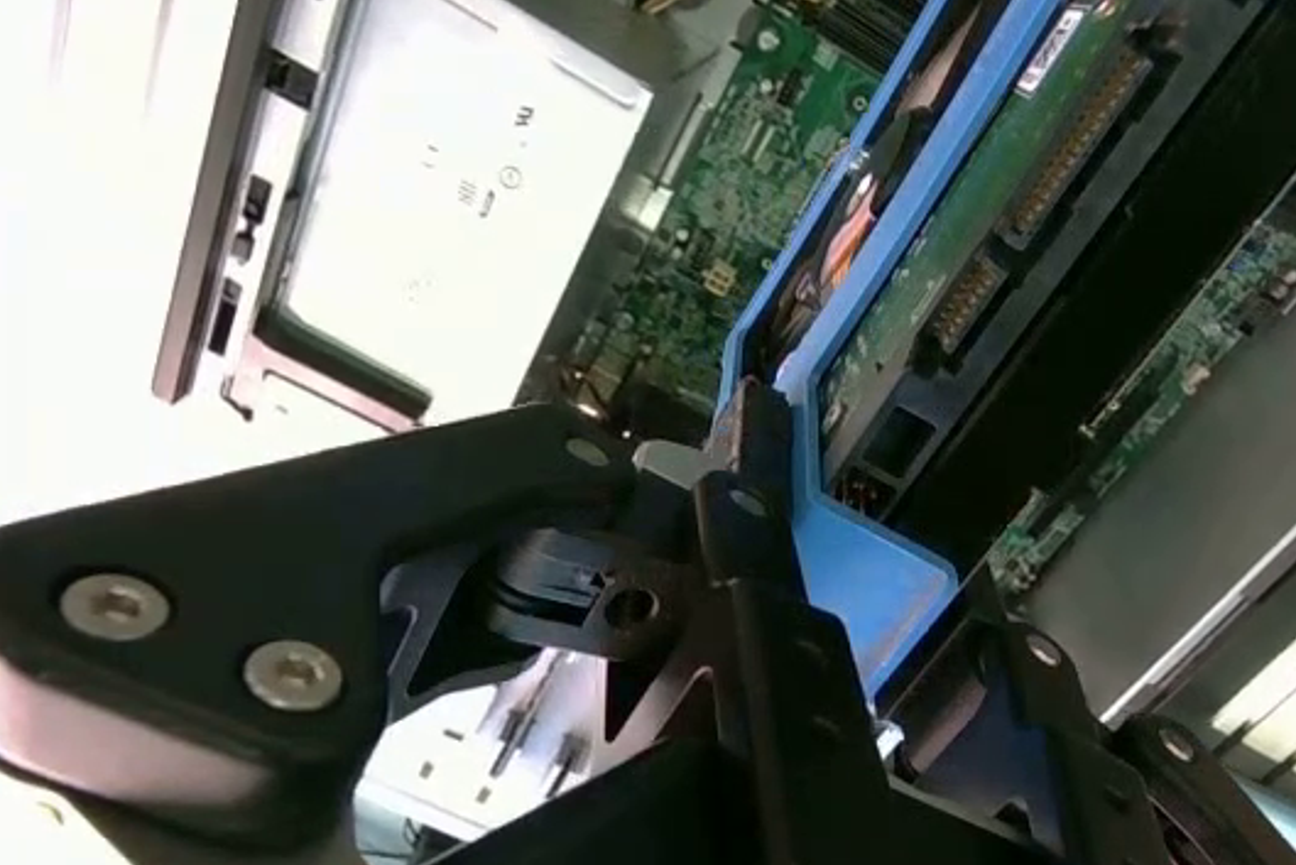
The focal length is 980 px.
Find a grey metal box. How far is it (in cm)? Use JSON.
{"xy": [456, 197], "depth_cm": 27.8}
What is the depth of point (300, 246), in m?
0.288
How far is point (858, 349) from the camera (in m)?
0.153
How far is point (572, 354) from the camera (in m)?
0.435
